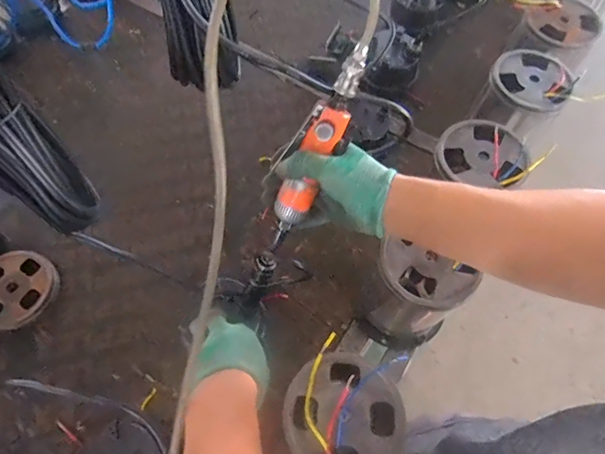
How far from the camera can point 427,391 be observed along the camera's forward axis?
1360 millimetres

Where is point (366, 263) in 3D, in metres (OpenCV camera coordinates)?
(0.107, 0.060, 0.695)

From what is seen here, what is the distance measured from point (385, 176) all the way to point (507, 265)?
0.143 m

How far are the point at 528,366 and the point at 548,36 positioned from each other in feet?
3.456

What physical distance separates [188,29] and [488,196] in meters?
0.313

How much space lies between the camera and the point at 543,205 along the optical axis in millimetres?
367

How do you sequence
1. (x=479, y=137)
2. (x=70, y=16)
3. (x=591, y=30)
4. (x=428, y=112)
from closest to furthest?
(x=479, y=137), (x=591, y=30), (x=428, y=112), (x=70, y=16)

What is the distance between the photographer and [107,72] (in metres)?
0.866

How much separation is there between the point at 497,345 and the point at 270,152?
103.4 cm

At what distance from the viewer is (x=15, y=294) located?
62.8 cm

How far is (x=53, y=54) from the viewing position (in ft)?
2.777

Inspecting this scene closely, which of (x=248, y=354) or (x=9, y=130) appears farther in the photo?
(x=248, y=354)

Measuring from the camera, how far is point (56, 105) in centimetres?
82.4

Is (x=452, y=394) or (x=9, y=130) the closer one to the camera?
(x=9, y=130)

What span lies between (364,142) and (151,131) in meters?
0.408

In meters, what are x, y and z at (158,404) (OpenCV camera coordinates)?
(-0.204, 0.250, 0.588)

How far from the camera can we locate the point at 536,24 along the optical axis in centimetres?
65.4

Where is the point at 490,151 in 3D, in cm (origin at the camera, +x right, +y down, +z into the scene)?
(24.5, -9.9, 54.4)

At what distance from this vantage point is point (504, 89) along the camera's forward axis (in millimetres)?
592

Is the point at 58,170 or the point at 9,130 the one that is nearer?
the point at 9,130

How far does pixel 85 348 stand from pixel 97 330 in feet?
0.100

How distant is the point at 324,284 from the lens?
26.13 inches

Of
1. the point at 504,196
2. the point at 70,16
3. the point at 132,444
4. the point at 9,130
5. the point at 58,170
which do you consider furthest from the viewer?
the point at 70,16
